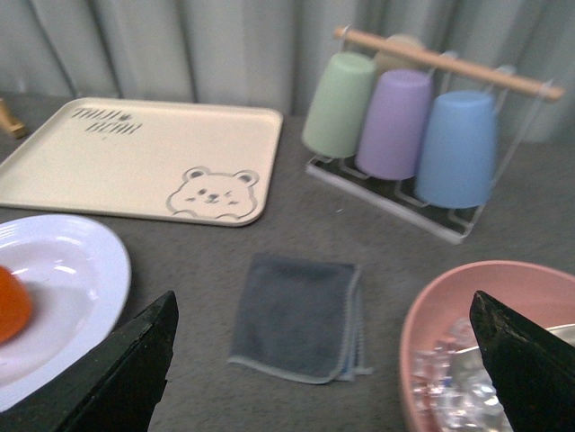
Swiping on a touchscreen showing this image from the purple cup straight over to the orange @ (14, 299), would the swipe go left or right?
left

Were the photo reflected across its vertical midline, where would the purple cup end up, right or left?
left

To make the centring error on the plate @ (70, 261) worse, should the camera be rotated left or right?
right

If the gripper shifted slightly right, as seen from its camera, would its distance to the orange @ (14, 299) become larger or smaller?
larger

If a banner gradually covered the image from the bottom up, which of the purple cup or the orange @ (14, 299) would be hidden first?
the orange

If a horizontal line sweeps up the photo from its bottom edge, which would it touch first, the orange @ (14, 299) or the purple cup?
the orange

